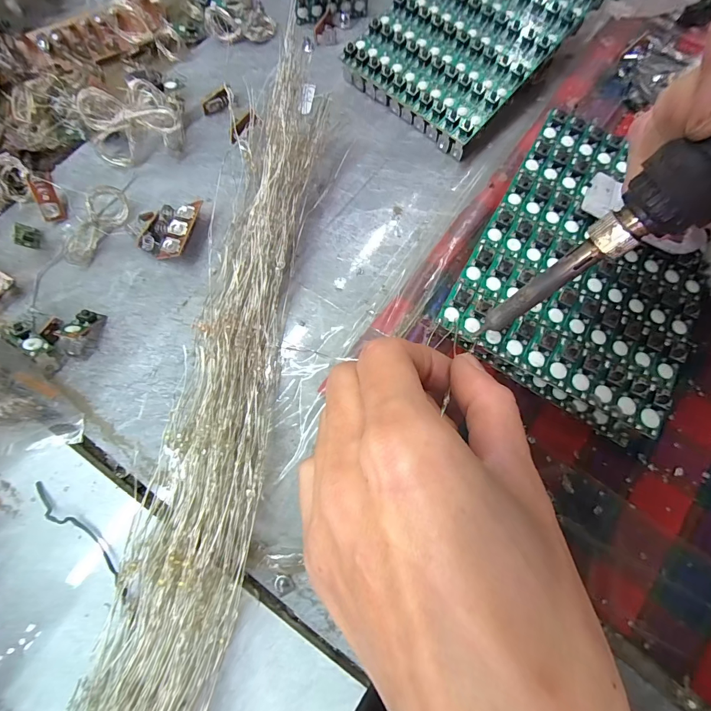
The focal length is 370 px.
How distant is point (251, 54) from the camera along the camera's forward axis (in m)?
0.236

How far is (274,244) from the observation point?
17.8 centimetres

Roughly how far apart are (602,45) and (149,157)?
11.43 inches

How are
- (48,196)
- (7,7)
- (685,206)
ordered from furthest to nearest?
(7,7) > (48,196) > (685,206)

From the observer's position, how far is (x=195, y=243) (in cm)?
19.8

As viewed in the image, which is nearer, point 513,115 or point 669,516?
point 669,516

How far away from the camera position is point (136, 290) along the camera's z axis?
7.49 inches

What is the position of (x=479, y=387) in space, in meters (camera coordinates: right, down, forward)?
(0.041, 0.010, 0.123)

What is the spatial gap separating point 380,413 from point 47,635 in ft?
0.550

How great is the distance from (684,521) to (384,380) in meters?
0.161

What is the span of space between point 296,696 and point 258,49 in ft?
1.117

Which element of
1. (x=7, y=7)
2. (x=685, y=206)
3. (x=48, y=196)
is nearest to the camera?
(x=685, y=206)

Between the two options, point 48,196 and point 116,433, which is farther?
point 48,196

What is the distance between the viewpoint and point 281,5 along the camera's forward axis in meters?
0.249

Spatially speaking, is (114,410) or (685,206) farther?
(114,410)

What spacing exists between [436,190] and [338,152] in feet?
0.202

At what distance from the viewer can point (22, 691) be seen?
5.53 inches

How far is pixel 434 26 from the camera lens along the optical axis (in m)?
0.216

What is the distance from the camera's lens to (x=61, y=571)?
0.151 meters

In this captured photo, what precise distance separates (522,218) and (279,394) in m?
0.138

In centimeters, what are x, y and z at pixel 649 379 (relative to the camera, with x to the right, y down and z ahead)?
(11.8, 1.0, 14.9)

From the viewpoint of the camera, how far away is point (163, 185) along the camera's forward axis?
20.8cm

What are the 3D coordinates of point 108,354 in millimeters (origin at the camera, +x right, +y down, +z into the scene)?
(-120, -1, 181)
